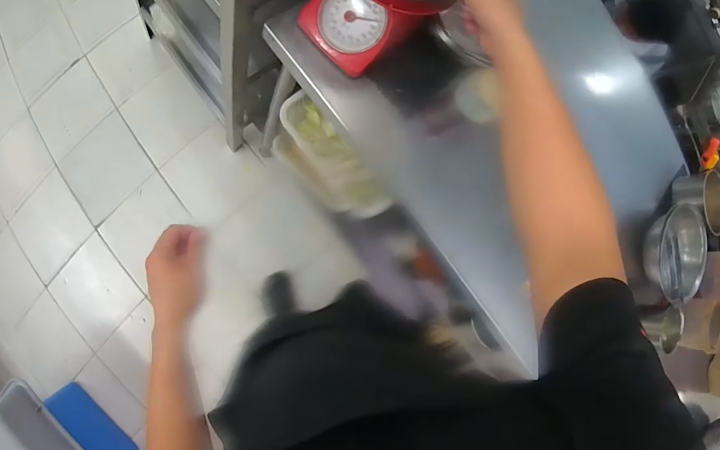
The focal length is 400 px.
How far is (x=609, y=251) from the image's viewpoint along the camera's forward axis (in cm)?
31.2

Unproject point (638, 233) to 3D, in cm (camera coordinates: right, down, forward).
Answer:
(69.5, 0.9, 84.2)

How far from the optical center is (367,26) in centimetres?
52.8

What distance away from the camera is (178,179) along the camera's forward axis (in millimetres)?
1303

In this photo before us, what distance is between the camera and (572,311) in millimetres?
268

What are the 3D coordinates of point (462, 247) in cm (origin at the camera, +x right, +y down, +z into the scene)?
(16.0, 3.5, 61.9)

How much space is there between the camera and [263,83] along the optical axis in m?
1.181

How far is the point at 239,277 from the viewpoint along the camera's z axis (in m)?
1.367

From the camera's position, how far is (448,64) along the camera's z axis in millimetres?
629

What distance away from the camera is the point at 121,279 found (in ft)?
3.958

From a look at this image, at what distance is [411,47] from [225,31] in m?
0.303

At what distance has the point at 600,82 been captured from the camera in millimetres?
830

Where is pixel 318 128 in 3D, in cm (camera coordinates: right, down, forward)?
(-9.4, -21.0, 86.9)
